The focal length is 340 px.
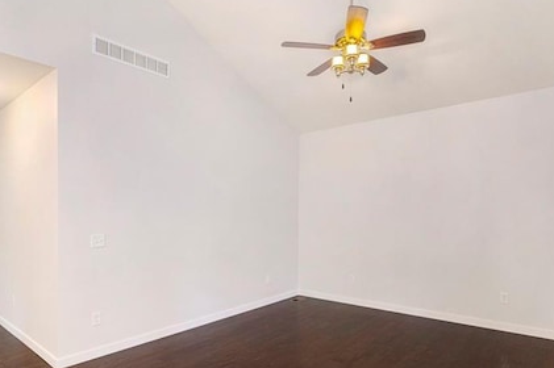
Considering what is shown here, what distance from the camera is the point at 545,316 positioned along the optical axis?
3.63 meters

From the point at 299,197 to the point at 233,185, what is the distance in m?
1.58

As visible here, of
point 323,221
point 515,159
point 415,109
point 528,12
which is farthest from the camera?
point 323,221

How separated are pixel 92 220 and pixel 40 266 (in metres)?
0.73

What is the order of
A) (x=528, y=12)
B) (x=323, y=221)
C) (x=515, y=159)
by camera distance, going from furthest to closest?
1. (x=323, y=221)
2. (x=515, y=159)
3. (x=528, y=12)

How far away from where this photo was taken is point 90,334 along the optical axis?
3379 millimetres

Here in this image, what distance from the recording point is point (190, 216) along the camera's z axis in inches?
173

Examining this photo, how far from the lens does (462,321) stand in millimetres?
4170

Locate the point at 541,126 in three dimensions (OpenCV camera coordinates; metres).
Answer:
(3.11, -0.66, 3.89)

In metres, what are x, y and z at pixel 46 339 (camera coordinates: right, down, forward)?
(-2.26, 1.56, 3.39)

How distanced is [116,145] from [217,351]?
2406 mm

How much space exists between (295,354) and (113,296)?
1.99m

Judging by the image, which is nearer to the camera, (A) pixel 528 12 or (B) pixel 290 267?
(A) pixel 528 12

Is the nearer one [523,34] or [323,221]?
[523,34]

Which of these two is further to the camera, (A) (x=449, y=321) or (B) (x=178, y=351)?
(A) (x=449, y=321)

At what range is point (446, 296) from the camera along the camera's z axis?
4.35 meters

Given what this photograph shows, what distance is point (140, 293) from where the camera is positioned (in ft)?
12.5

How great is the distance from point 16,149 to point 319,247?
4.30 metres

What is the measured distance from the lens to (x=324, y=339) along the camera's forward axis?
378cm

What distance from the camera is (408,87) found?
14.5ft

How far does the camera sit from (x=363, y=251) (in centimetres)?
523

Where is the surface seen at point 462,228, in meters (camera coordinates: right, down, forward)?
(2.47, 0.60, 4.32)

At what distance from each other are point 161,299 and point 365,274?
118 inches
